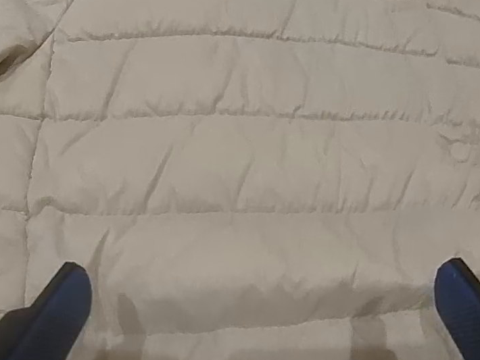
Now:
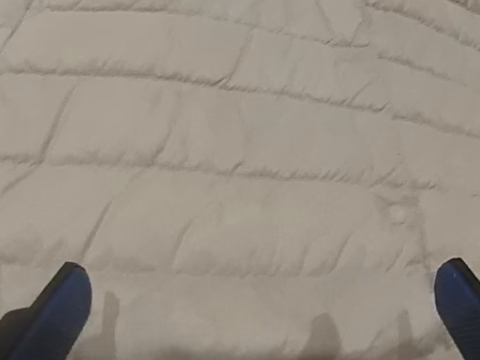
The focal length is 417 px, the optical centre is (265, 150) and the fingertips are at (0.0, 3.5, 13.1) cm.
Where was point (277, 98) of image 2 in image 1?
[331, 46]
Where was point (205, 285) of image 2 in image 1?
[272, 220]
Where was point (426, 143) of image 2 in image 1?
out of view
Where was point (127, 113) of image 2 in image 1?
[185, 66]
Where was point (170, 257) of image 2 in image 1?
[234, 197]
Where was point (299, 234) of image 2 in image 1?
[363, 171]
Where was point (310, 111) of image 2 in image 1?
[365, 56]
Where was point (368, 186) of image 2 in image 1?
[428, 125]
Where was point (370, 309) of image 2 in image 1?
[439, 243]
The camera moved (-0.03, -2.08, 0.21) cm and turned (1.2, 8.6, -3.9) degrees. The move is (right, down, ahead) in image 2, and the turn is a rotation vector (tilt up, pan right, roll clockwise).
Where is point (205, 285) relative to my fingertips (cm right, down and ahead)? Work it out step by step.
Same point in image 1: (272, 220)
Lens distortion: too large to triangulate
Estimated depth ≈ 14.4 cm
Right of the camera ≈ -2.2 cm
Down from the camera ≈ 4.9 cm
From the fingertips = (right, down, depth) − fingertips = (-2.2, 4.9, 14.4) − (0.0, 3.5, 13.1) = (-2.2, 1.4, 1.3) cm
Between the fingers? maybe
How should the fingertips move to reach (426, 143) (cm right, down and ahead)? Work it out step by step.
Same point in image 1: out of view, so can't triangulate
Estimated depth ≈ 22.3 cm
Right of the camera ≈ 9.1 cm
Down from the camera ≈ -0.4 cm
From the fingertips = (right, down, depth) − fingertips = (9.1, -0.4, 22.3) − (0.0, 3.5, 13.1) = (9.1, -3.9, 9.2) cm
Between the fingers? no
